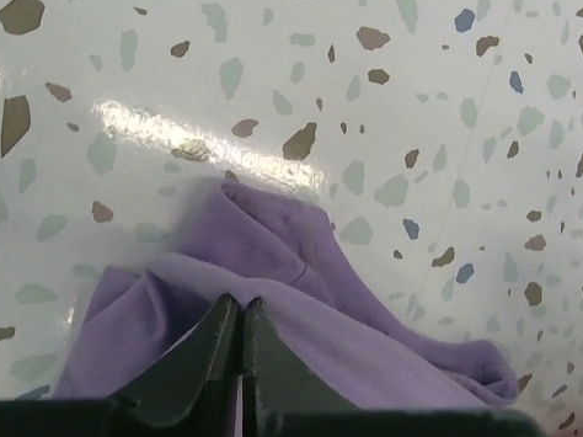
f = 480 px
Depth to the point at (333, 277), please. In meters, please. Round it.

0.27 meters

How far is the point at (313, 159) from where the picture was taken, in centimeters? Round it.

26 centimeters

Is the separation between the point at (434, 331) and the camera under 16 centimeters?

no

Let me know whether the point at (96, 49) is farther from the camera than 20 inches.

no

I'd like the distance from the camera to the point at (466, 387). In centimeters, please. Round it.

31 centimeters

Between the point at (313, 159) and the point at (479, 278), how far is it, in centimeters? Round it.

15 centimeters

